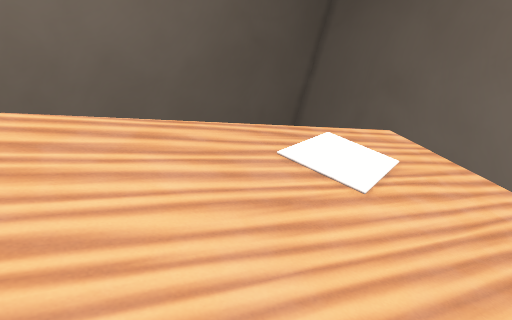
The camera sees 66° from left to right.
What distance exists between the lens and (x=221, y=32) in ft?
6.09

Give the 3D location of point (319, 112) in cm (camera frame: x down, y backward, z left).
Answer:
(-26.3, -219.9, -35.2)

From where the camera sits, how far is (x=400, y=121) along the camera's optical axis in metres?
1.78

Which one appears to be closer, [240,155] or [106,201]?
[106,201]

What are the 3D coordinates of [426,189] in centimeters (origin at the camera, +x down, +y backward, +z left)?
(2.9, -38.8, -16.7)

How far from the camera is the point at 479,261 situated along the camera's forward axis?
0.28 meters

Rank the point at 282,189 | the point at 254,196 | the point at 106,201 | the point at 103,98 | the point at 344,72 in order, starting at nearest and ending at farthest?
1. the point at 106,201
2. the point at 254,196
3. the point at 282,189
4. the point at 103,98
5. the point at 344,72

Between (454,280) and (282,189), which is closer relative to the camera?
(454,280)

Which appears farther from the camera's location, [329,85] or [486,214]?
[329,85]

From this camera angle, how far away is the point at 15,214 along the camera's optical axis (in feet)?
0.66

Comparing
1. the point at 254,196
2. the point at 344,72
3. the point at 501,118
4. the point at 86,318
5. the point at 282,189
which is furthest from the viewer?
the point at 344,72

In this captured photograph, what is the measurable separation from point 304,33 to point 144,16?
2.827 feet

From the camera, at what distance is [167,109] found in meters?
1.89

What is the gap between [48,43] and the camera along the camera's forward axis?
4.934ft

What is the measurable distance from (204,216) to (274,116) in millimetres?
2042

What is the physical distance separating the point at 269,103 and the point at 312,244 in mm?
1989

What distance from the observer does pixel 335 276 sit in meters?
0.22

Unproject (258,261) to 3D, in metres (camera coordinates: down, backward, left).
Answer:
(0.055, -0.215, -0.001)

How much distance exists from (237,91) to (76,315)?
1942mm

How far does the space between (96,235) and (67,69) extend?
1.58 m

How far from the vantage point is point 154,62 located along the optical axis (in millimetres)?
1753

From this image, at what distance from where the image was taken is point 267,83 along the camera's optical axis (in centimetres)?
213.0

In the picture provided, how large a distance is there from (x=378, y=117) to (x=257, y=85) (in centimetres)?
64.4
